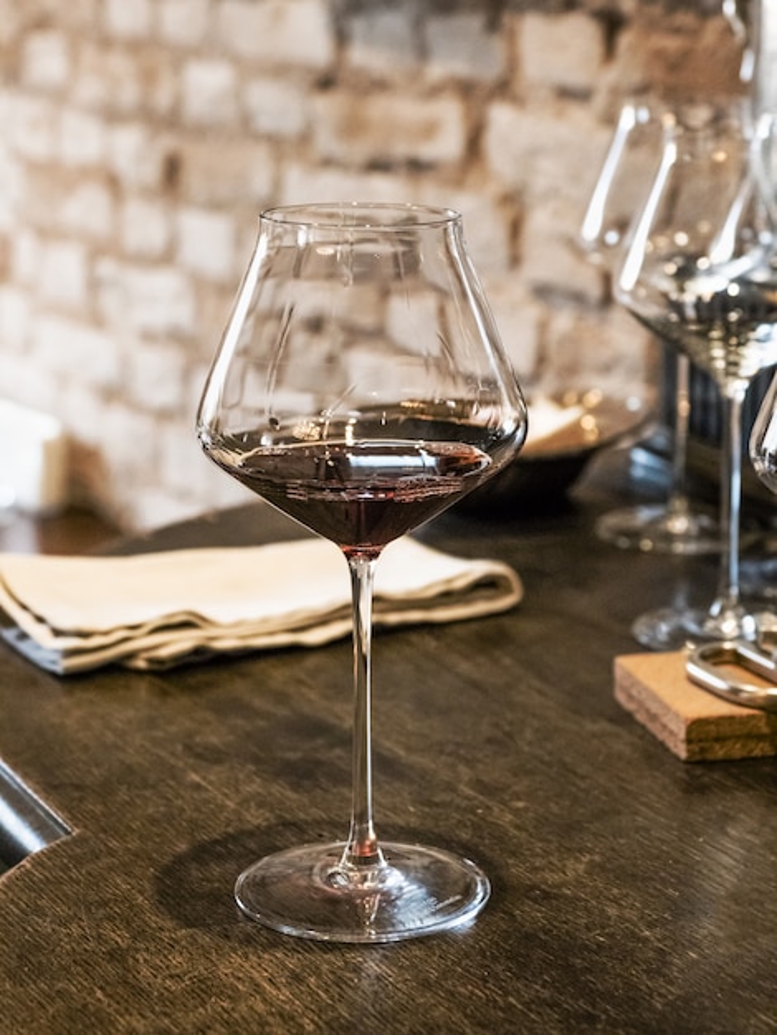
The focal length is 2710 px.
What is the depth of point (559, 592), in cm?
120.3
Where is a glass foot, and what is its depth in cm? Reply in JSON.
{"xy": [361, 893], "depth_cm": 86.2}
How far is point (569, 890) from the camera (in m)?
0.868
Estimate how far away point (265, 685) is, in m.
1.074
